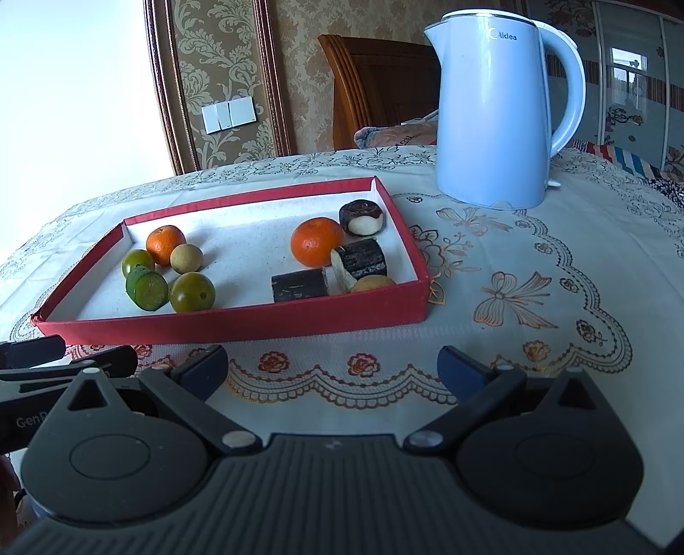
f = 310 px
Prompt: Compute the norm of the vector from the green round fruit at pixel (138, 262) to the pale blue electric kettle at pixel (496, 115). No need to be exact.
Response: Around 39cm.

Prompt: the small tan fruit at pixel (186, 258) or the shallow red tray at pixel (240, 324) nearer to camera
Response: The nearer one is the shallow red tray.

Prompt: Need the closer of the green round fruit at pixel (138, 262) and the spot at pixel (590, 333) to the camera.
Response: That's the spot at pixel (590, 333).

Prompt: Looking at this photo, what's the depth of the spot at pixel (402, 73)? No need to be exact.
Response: The camera is 121cm from the spot at pixel (402, 73).

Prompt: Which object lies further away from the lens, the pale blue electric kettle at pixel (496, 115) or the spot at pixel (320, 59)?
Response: The spot at pixel (320, 59) is further away.

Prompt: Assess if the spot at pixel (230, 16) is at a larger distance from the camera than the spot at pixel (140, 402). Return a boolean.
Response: True

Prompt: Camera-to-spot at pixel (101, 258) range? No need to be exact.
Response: I'd estimate 29cm.

